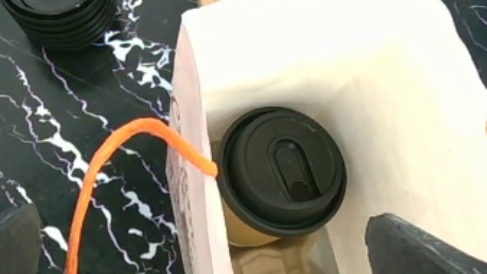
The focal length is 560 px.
> L/R offset to the takeout coffee at column 280, row 162 from the tips? A rough figure will do.
4 cm right.
> Report the distance the takeout coffee at column 280, row 162 lies ahead of the fingertips along the gripper's heading. A rough figure will do.
15 cm more.
> Along the approach axis only, how far from the fingertips to the bag at column 371, row 59? A rough figure will do.
15 cm from the fingertips.
